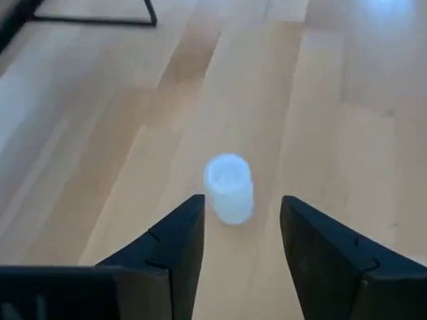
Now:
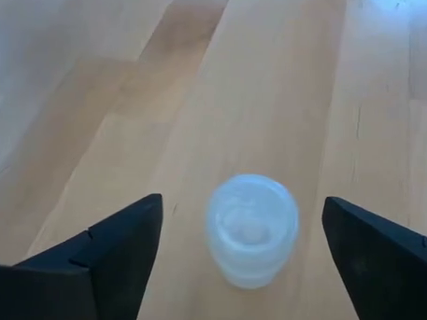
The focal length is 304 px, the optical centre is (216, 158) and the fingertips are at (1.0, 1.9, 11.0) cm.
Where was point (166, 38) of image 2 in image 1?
[176, 71]
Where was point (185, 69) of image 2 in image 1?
[190, 93]
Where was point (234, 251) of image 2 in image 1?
[218, 194]
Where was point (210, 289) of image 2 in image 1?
[211, 231]
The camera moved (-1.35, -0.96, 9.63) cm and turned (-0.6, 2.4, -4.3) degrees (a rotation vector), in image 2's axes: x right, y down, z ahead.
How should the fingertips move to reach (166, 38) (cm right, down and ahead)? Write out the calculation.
Match in image 1: (176, 71)
Lens distortion: small
Corrected for the turn = (176, 71) rotated by (0.6, -2.4, 4.3) degrees = (170, 64)
Parallax in y = 64 - 38 = 26 px
Pixels from centre = 64 - 158 = -94 px
Depth = (focal length * move down - pixels from centre * move ahead) / parallax = (304 * (-0.96) - (-94) * 9.63) / 26 = (-291.84 - (-905.22)) / 26 = 613.38 / 26 = 23.6 cm
Right of the camera = (x - centre x) * depth / focal length = (166 - 216) * 23.6 / 304 = -3.9 cm
Down from the camera = (y - centre y) * depth / focal length = (38 - 158) * 23.6 / 304 = -9.3 cm
From the fingertips = (right, down, depth) - fingertips = (-3.9, -9.3, 23.6) - (1.0, 1.9, 11.0) = (-4.9, -11.2, 12.6) cm
Between the fingers? no
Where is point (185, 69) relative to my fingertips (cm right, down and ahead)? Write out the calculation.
Match in image 1: (190, 93)
Lens distortion: small
Corrected for the turn = (190, 93) rotated by (0.6, -2.4, 4.3) degrees = (182, 87)
Parallax in y = 87 - 69 = 18 px
Pixels from centre = 87 - 158 = -71 px
Depth = (focal length * move down - pixels from centre * move ahead) / parallax = (304 * (-0.96) - (-71) * 9.63) / 18 = (-291.84 - (-683.73)) / 18 = 391.89 / 18 = 21.8 cm
Right of the camera = (x - centre x) * depth / focal length = (185 - 216) * 21.8 / 304 = -2.2 cm
Down from the camera = (y - centre y) * depth / focal length = (69 - 158) * 21.8 / 304 = -6.4 cm
From the fingertips = (right, down, depth) - fingertips = (-2.2, -6.4, 21.8) - (1.0, 1.9, 11.0) = (-3.2, -8.3, 10.8) cm
Between the fingers? no
